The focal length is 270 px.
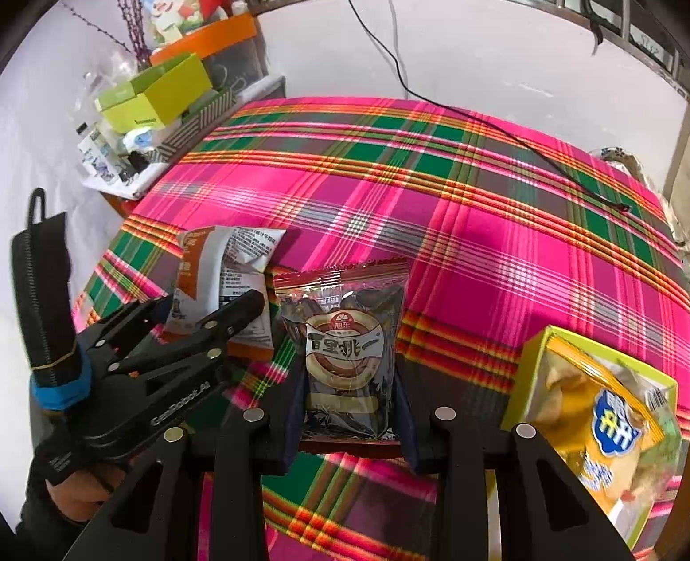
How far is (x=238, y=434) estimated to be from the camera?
0.07 meters

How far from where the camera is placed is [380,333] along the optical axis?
10.2 centimetres

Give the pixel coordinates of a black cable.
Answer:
(502,131)

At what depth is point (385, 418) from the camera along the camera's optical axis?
3.76 inches

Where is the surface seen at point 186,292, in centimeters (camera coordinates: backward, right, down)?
(-15.6, -10.3, 0.7)

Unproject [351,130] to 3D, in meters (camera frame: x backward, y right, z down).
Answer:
(-0.303, 0.007, -0.187)

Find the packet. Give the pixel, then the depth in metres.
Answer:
(224, 273), 0.160 metres

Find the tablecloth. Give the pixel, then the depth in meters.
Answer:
(392, 189), 0.235 meters

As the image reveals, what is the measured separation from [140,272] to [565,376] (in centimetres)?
37.9

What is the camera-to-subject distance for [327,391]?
0.10 meters

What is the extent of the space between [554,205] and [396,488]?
0.888ft

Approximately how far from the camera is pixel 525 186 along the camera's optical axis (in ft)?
0.71

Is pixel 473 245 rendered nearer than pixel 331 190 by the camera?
Yes

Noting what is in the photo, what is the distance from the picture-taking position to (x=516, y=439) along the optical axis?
2.32 inches

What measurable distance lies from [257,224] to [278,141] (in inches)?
6.05

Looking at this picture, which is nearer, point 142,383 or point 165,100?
point 142,383

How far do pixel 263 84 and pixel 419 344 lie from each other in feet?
2.35

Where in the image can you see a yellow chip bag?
[604,424]

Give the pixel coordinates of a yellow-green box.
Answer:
(530, 366)

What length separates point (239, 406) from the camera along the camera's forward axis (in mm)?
158

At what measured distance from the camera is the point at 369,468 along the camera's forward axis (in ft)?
0.42

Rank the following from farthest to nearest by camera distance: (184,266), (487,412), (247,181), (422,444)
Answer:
1. (247,181)
2. (184,266)
3. (487,412)
4. (422,444)
